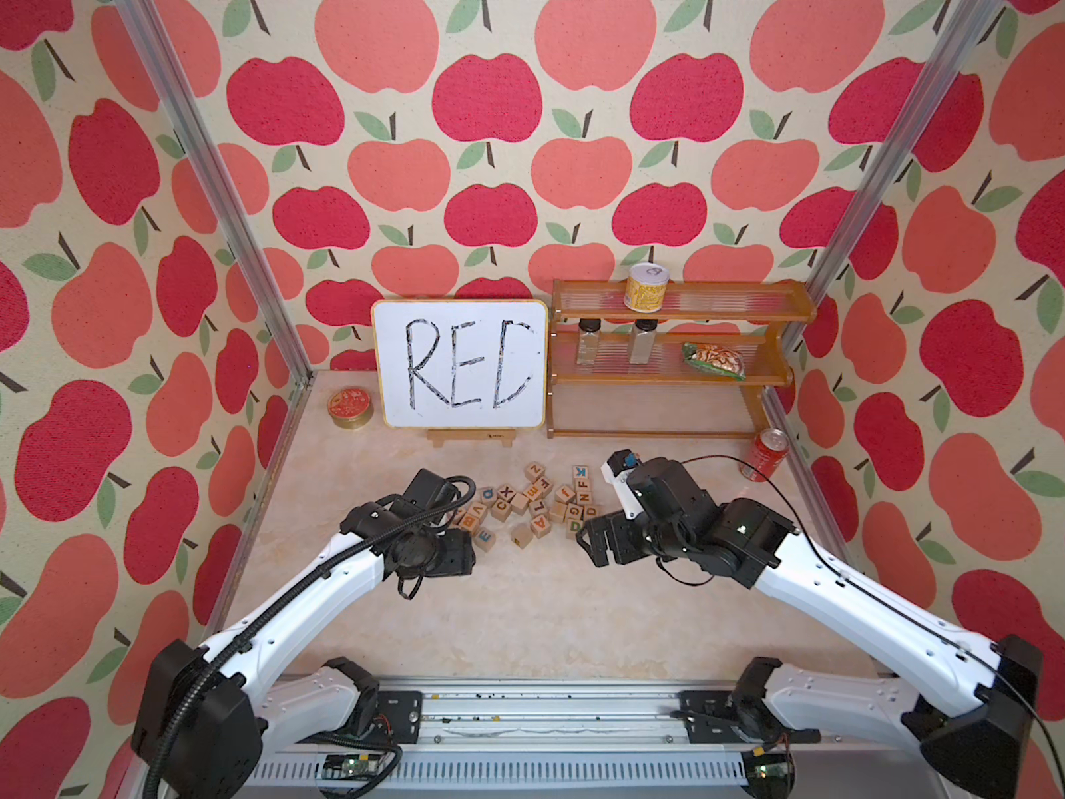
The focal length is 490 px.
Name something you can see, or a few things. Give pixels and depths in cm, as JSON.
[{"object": "yellow white-lidded can", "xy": [642, 296], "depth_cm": 90.3}, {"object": "wooden two-tier shelf", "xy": [707, 363], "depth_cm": 97.2}, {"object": "yellow framed whiteboard", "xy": [446, 363], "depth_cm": 99.3}, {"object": "green snack packet", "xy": [727, 361], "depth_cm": 96.2}, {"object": "plain wooden block", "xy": [524, 533], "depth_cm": 94.1}]
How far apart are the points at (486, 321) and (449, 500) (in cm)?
42.2
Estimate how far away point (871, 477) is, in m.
0.908
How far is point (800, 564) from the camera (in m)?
0.478
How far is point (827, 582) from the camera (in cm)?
46.5
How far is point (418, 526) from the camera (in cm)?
62.2
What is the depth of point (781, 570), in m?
0.476
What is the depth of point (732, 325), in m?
1.167
